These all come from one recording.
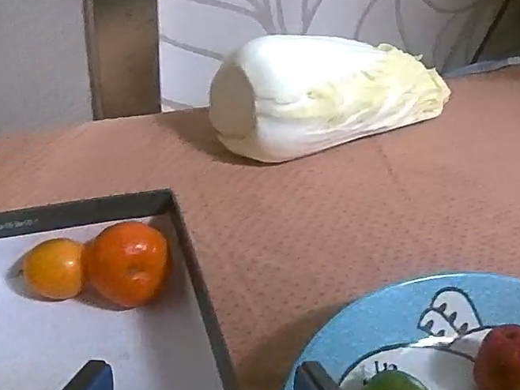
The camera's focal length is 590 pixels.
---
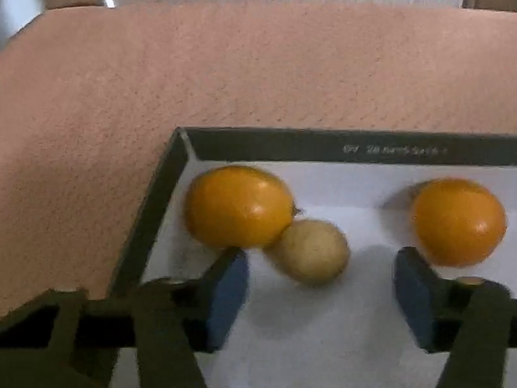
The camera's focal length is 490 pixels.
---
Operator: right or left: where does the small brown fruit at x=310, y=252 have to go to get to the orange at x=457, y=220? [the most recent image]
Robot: Right
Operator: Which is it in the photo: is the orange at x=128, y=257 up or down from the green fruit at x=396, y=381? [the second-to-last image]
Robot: Up
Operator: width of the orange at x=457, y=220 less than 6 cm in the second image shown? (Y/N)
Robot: Y
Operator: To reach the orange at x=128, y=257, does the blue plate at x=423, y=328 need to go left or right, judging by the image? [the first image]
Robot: Left
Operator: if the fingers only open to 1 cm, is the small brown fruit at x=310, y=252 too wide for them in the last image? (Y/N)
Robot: Y
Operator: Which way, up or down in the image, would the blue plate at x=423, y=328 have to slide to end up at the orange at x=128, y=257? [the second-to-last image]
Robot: Up
